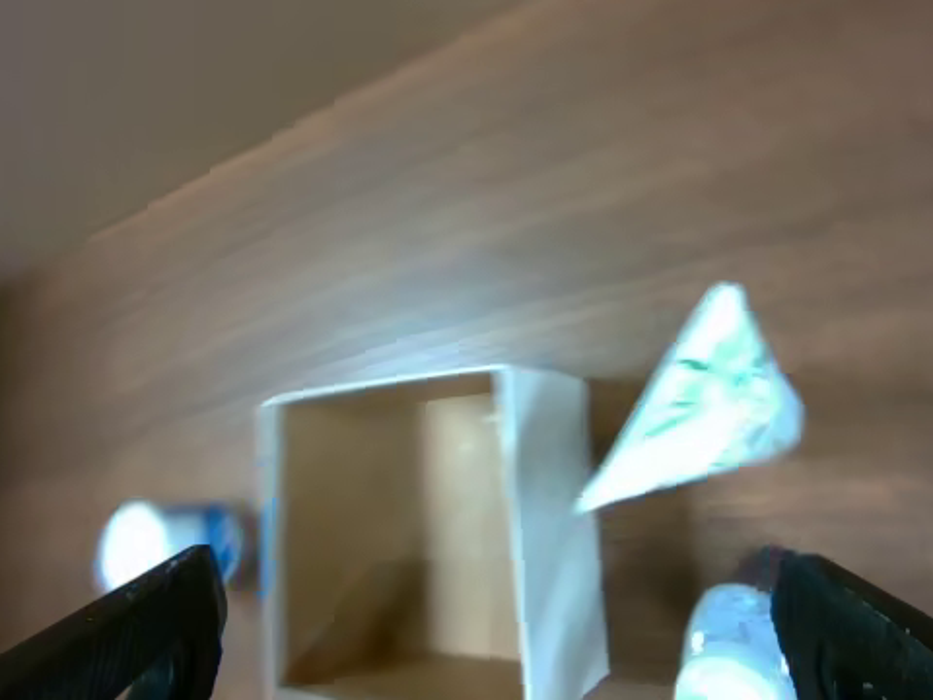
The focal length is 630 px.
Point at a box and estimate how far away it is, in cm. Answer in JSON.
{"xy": [432, 582], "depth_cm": 45.5}
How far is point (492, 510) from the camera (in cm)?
43.6
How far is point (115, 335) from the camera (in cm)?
69.2
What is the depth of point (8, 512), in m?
0.764
